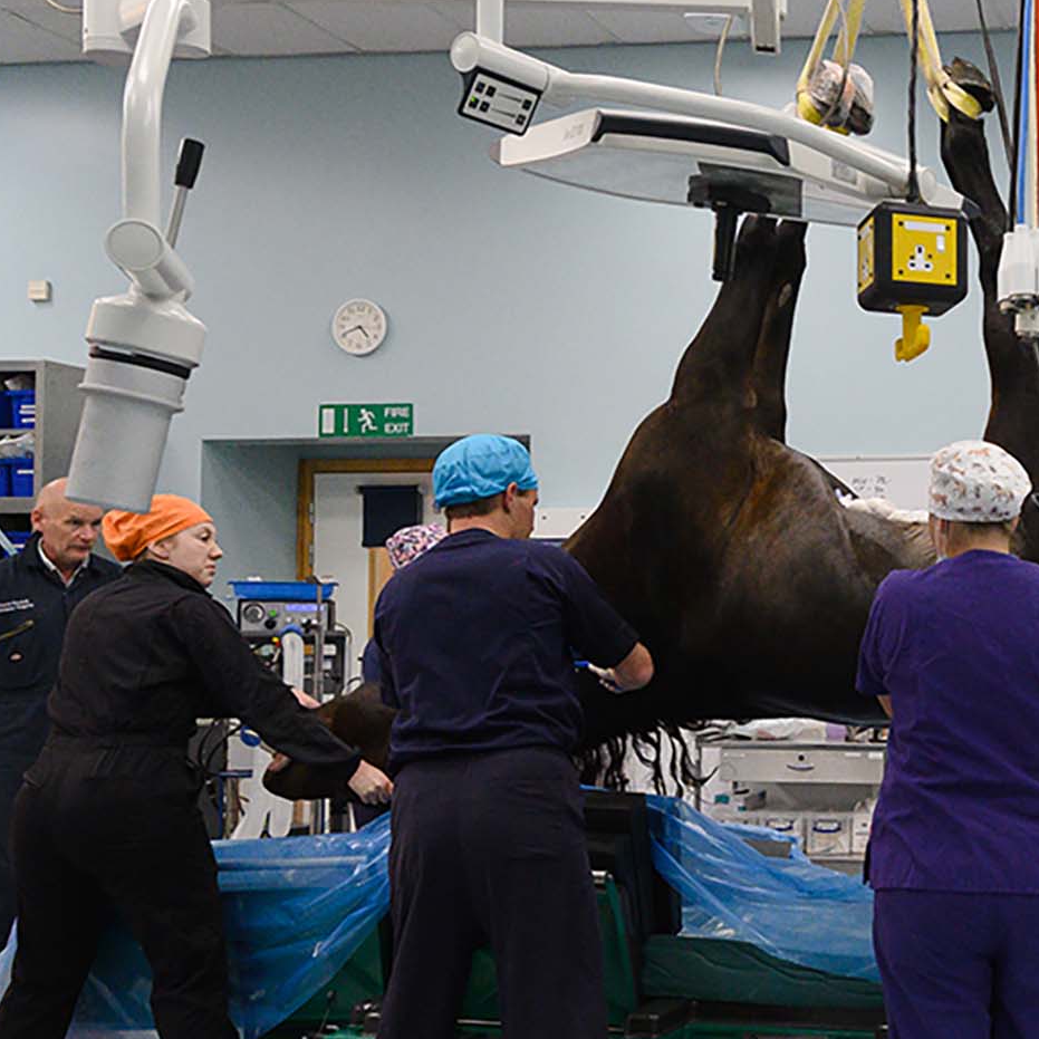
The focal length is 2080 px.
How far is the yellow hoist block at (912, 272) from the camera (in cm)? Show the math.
Endpoints: (910, 201), (910, 361)
Physical size ~ 25.2 cm
Apparent size = 361 - 201 = 160 px
Distance from the camera = focal length * physical size / apparent size = 2080 * 25.2 / 160 = 327.6 cm
